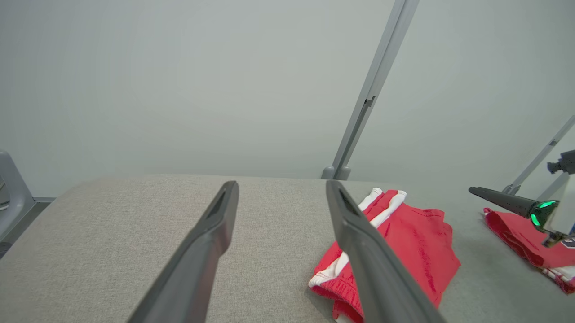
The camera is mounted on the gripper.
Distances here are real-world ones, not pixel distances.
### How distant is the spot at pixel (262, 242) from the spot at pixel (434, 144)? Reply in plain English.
Taking depth into account, the spot at pixel (434, 144) and the spot at pixel (262, 242) are 83.8 centimeters apart.

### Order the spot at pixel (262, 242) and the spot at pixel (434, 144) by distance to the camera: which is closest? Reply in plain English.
Of the two, the spot at pixel (262, 242) and the spot at pixel (434, 144), the one nearest the camera is the spot at pixel (262, 242).

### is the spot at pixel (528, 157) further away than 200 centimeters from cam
no

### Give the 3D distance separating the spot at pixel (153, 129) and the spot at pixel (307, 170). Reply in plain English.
The estimated distance from the spot at pixel (307, 170) to the spot at pixel (153, 129) is 48.7 centimeters.

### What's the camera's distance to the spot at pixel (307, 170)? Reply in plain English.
From the lens, the spot at pixel (307, 170) is about 78.6 centimeters away.

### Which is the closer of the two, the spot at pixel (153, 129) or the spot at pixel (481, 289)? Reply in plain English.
From the camera's viewpoint, the closer of the spot at pixel (153, 129) and the spot at pixel (481, 289) is the spot at pixel (481, 289).

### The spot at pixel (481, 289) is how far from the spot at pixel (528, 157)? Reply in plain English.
The real-world distance between the spot at pixel (528, 157) and the spot at pixel (481, 289) is approximately 115.7 centimeters.

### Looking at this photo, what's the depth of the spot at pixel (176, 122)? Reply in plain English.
The range from the camera to the spot at pixel (176, 122) is 58.9 centimeters.

